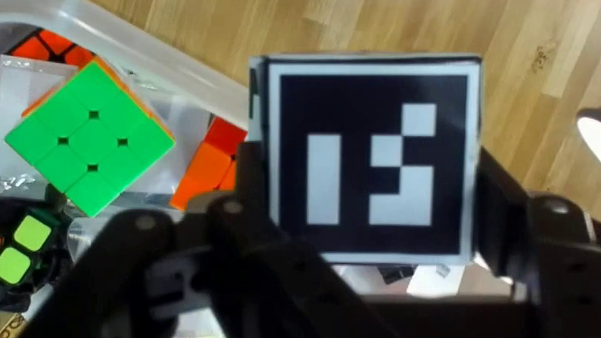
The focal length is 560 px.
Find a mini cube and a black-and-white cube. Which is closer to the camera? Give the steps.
Mini cube: pixel (90, 137), depth: about 25.8 cm
Black-and-white cube: pixel (369, 116), depth: about 14.5 cm
Comparison: 14.5 < 25.8
Answer: black-and-white cube
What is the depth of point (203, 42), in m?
0.506
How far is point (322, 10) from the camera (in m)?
0.523
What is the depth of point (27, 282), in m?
0.301
